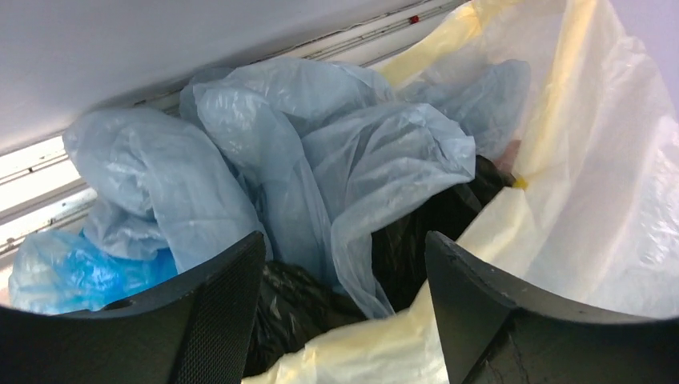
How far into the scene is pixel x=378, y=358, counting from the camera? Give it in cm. Approx. 15.5 cm.
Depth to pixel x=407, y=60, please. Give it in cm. Approx. 28.6 cm.
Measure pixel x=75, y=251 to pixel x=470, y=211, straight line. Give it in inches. Approx. 9.2 in.
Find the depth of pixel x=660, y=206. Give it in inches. Approx. 7.4 in.
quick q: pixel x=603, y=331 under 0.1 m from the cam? Yes.
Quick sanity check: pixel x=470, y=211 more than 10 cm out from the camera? Yes.
